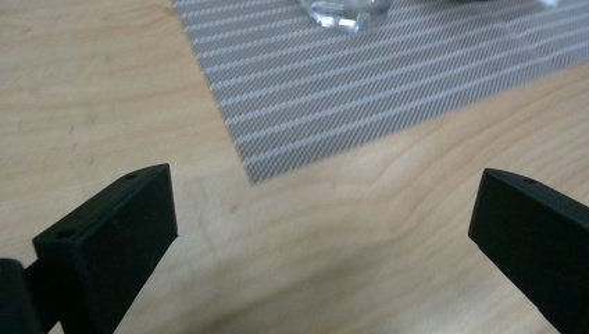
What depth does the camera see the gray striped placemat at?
170 mm.
